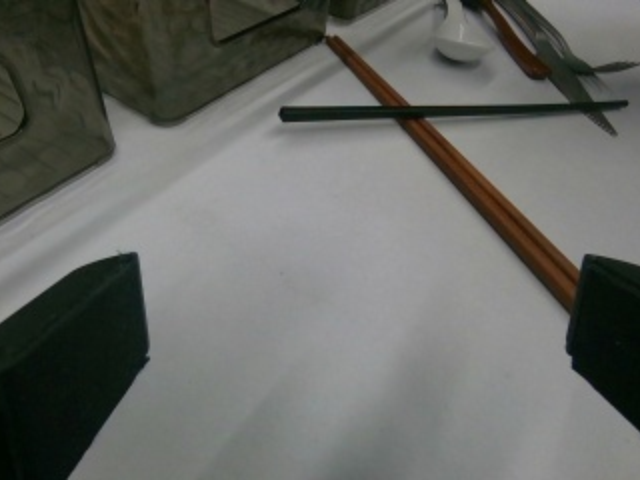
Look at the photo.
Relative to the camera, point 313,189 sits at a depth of 20.3 centimetres.
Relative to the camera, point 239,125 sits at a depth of 22.7 centimetres.
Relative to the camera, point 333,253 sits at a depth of 18.0 centimetres.
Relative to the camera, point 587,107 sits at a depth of 28.1 centimetres.
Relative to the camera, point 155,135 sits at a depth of 21.4 centimetres.
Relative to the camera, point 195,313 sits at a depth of 15.4 centimetres.
